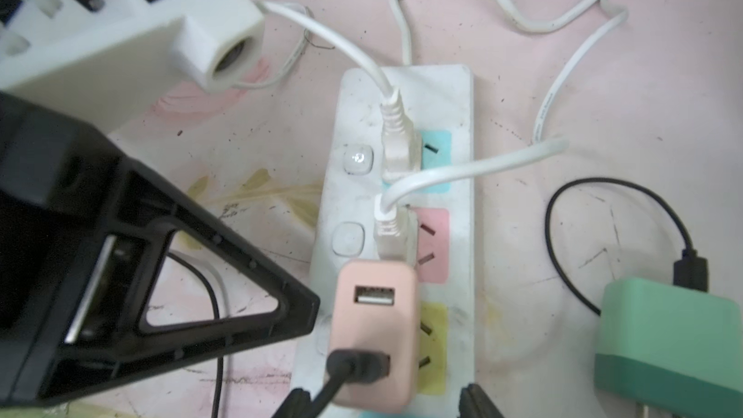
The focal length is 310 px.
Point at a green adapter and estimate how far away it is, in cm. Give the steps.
Location: (669, 357)
Endpoints: (663, 409), (689, 289)
Size in the image = √((689 - 663)² + (409 - 289)²) = 123 px
Real size ≈ 4.5 cm
Distance = focal length × real size / size in the image = 310 × 4.5 / 123 = 11.3 cm
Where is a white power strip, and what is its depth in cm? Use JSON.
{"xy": [463, 243], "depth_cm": 14.1}
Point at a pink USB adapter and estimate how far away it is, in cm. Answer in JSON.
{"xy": [374, 334], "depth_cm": 9.0}
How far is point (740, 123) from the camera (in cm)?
17.1
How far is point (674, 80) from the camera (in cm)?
18.5
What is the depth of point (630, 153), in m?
0.174
